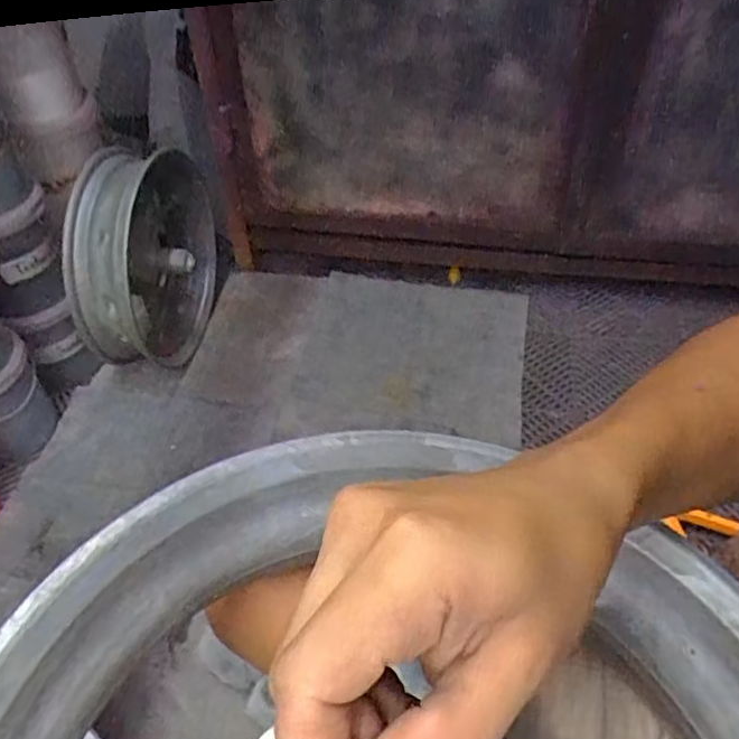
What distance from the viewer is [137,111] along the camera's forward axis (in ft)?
4.35

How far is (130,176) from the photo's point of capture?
102.3cm

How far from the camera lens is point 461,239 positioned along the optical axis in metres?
1.29

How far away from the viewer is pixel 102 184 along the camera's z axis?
1.01 meters

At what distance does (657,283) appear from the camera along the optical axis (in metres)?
1.31

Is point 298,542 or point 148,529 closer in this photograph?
point 148,529

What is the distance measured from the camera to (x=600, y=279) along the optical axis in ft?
4.39

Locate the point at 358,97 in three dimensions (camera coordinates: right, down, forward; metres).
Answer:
(-0.016, -0.409, 1.025)

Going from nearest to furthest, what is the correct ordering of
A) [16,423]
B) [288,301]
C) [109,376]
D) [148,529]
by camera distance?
[148,529], [16,423], [109,376], [288,301]

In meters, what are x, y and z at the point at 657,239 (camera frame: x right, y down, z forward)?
(0.512, -0.232, 1.207)

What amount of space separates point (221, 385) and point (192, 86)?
0.55 meters

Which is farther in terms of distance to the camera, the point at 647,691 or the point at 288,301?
the point at 288,301

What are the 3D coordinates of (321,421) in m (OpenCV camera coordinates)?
(-0.077, 0.084, 1.101)

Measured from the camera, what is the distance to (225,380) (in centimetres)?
117.3

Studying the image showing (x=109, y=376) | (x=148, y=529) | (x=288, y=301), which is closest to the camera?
(x=148, y=529)

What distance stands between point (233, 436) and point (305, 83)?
0.56 metres

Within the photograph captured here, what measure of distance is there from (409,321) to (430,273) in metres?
0.14

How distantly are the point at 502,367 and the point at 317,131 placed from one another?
1.664ft

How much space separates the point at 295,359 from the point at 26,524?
0.49 meters

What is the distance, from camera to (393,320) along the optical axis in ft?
4.32

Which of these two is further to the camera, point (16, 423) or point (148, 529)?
point (16, 423)

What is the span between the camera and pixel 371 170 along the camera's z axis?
1152mm

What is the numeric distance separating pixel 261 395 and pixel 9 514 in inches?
16.39
